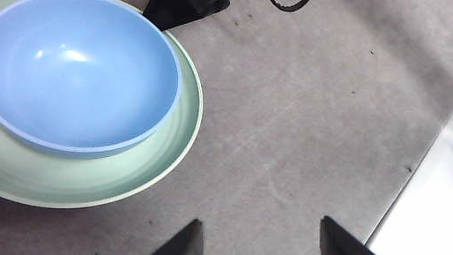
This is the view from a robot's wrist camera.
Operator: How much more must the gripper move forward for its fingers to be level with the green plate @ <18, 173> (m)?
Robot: 0.136 meters.
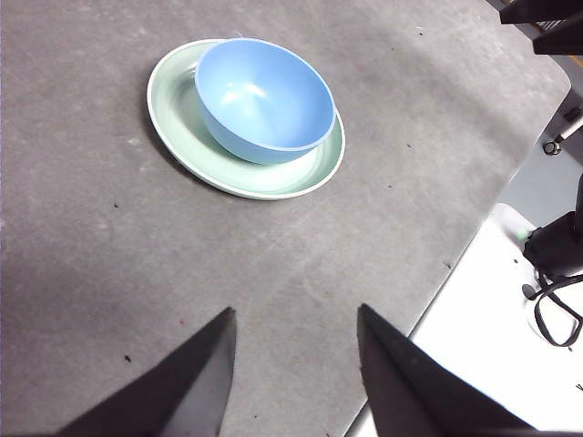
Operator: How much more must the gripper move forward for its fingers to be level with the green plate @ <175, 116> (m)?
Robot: 0.298 meters.
